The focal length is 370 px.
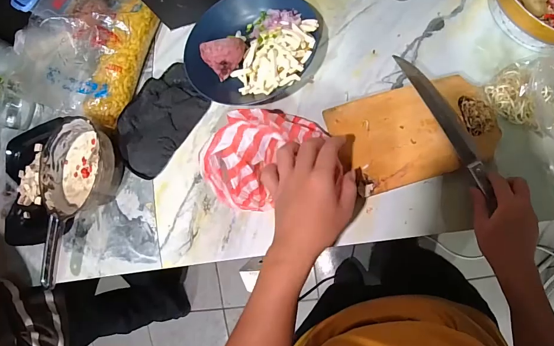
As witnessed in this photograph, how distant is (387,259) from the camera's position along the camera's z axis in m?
1.24

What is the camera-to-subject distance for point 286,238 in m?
0.38

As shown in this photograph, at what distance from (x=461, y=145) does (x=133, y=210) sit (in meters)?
0.50

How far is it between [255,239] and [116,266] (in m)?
0.26

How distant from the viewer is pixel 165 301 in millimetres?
1350

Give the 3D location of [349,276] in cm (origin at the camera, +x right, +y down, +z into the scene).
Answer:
(27.8, 40.4, 135.9)

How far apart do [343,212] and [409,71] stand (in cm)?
24.1

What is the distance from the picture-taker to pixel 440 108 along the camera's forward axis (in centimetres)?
46.7

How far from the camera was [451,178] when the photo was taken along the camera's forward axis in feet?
1.49

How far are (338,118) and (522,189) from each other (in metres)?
0.26

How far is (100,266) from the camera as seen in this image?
57.0 cm

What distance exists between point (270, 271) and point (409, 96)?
0.992ft

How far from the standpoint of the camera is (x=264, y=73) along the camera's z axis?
19.74 inches

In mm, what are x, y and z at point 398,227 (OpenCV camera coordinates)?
(164, 71, 469)

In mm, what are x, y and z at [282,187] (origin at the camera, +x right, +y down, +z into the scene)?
(7, 16, 407)

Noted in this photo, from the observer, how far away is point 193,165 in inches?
21.44

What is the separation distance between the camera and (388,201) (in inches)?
18.62

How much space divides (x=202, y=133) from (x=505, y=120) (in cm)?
44.8
